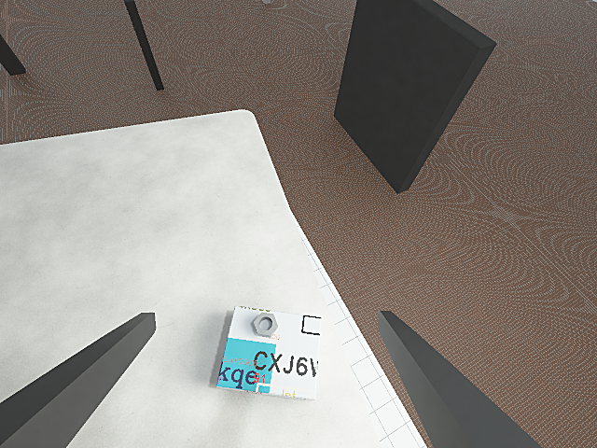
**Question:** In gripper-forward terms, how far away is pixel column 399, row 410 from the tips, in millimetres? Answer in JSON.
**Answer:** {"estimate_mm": 100}

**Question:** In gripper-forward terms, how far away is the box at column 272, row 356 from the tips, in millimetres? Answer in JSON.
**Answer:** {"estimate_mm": 99}

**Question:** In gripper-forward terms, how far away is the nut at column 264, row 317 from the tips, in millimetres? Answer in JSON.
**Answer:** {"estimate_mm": 111}

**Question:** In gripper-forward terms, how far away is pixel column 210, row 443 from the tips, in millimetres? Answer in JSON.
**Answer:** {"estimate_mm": 79}

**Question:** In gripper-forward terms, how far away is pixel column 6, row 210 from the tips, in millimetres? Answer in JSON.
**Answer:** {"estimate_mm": 199}

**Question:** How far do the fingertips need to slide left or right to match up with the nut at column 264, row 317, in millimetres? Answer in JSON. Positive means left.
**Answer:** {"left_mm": 13}

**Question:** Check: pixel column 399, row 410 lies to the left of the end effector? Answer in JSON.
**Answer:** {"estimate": false}

